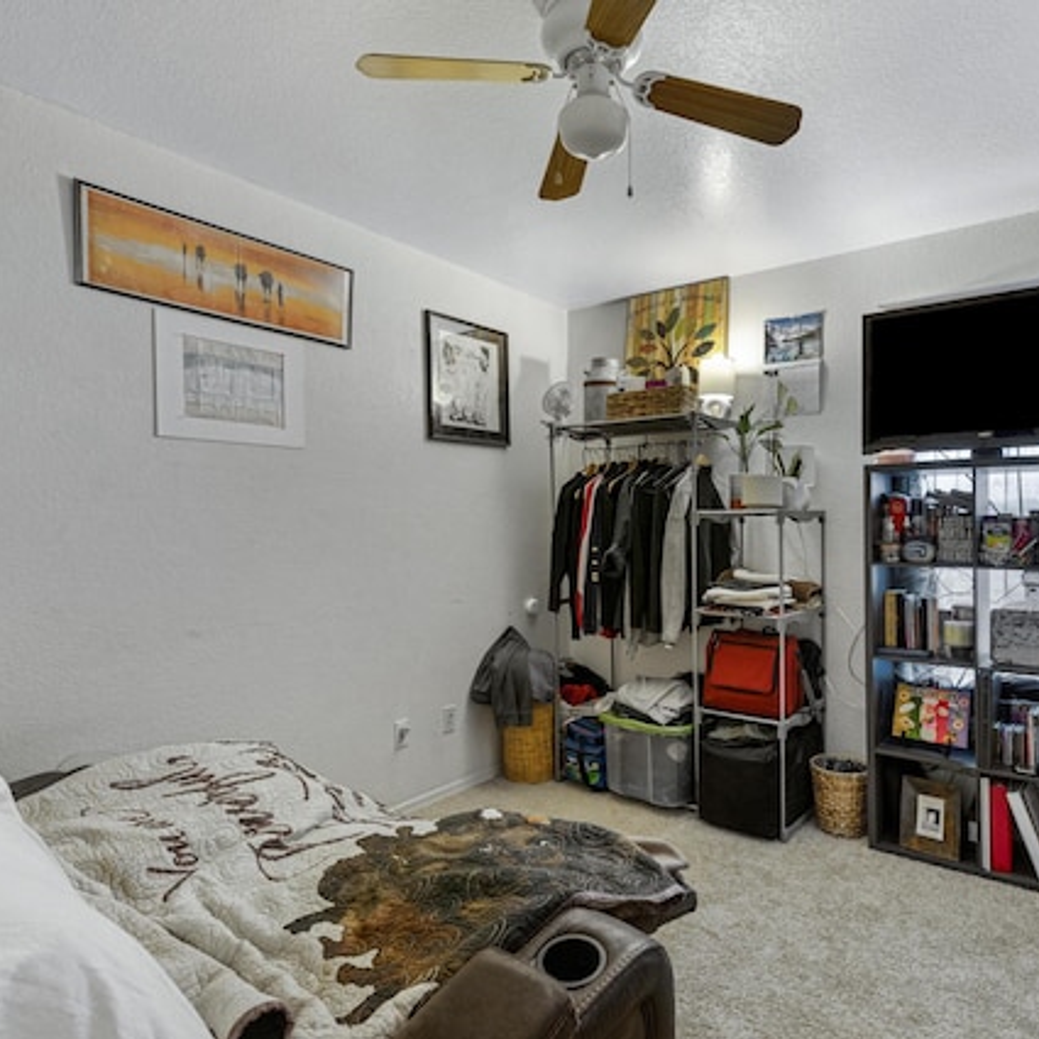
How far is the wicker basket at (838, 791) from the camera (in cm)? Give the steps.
Edges: (838, 755), (838, 837)
Physical size ~ 33.3 cm
Apparent size = 837 - 755 = 82 px
Focal length ~ 710 px
Distance from the camera = focal length * physical size / apparent size = 710 * 33.3 / 82 = 288.3 cm
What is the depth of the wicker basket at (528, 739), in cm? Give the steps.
Edges: (536, 702), (536, 784)
Physical size ~ 39.8 cm
Apparent size = 784 - 702 = 82 px
Distance from the camera = focal length * physical size / apparent size = 710 * 39.8 / 82 = 344.6 cm
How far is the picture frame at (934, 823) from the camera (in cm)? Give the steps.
Edges: (931, 777), (932, 860)
Physical size ~ 31.3 cm
Apparent size = sqrt((932 - 931)**2 + (860 - 777)**2) = 83 px
Distance from the camera = focal length * physical size / apparent size = 710 * 31.3 / 83 = 267.7 cm
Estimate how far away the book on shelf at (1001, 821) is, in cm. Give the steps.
Edges: (1001, 784), (1001, 873)
Physical size ~ 31.8 cm
Apparent size = 873 - 784 = 89 px
Distance from the camera = focal length * physical size / apparent size = 710 * 31.8 / 89 = 253.7 cm
